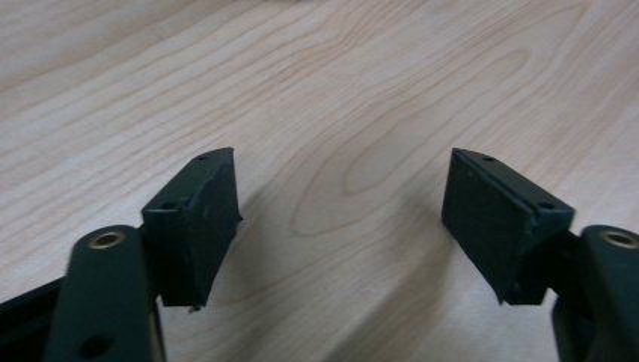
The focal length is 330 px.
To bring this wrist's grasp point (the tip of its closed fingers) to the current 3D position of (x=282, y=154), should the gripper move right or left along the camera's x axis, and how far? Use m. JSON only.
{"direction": "left", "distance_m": 0.023}

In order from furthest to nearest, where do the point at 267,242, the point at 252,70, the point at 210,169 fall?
the point at 252,70
the point at 267,242
the point at 210,169

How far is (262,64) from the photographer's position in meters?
0.132

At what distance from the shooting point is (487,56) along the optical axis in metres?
0.138

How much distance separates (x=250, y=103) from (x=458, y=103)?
0.080 meters

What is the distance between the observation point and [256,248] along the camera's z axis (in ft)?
0.326

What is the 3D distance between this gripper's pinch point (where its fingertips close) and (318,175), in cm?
1.1

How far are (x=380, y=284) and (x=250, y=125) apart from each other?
70 mm

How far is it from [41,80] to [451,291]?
0.541ft

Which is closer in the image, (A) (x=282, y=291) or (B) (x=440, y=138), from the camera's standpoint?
(A) (x=282, y=291)

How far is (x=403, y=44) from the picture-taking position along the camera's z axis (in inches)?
5.49

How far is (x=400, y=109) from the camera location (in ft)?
0.407

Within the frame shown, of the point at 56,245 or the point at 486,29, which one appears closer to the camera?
the point at 56,245

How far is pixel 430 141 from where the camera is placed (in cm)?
11.8

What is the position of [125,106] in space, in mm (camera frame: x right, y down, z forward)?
(-72, -28, 121)

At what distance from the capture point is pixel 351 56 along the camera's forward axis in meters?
0.135

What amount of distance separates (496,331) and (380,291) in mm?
34

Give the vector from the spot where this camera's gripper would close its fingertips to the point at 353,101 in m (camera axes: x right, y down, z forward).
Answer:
(0.003, -0.032, 0.014)

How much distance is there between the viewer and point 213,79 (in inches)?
5.04

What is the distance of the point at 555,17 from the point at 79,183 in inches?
8.20

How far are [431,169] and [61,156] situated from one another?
0.419ft

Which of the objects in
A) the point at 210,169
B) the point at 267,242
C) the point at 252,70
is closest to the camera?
the point at 210,169

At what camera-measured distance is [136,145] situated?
0.114m

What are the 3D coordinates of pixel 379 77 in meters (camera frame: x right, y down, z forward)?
(0.024, -0.041, 0.131)

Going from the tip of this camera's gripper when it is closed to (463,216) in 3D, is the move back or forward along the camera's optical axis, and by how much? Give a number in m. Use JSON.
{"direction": "back", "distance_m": 0.024}

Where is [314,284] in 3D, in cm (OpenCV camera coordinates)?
(-0.2, 3.0, 9.5)

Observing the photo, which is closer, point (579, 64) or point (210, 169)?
point (210, 169)
